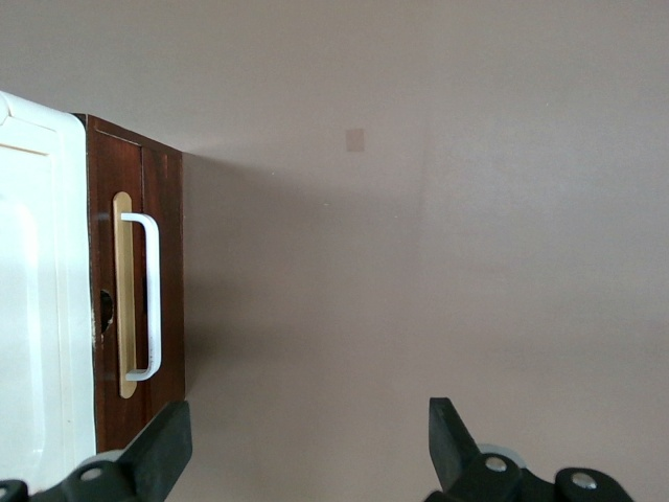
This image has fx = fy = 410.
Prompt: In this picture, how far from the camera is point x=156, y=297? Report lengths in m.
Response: 0.408 m

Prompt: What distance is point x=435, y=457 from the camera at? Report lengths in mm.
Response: 138 mm

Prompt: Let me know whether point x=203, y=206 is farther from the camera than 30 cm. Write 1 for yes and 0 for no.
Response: 1

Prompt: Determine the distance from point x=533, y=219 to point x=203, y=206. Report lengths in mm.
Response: 451 mm

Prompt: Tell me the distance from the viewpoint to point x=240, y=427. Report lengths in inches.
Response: 23.1 in

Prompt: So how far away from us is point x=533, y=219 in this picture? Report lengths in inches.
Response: 21.7 in

